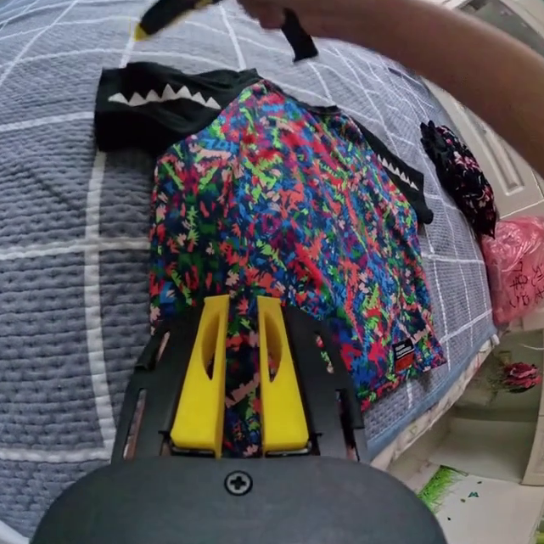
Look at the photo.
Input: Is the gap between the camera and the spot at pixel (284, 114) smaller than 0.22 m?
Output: No
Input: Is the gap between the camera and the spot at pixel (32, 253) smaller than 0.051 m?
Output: No
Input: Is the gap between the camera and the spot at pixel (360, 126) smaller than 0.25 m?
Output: No
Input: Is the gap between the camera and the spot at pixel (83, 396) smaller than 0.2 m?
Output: Yes
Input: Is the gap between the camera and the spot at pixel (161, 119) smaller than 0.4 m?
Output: Yes
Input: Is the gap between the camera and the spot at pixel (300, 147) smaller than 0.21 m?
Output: No
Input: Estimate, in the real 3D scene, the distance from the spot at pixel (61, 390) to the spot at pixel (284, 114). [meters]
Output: 0.372
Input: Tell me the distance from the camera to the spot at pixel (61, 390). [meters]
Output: 0.103
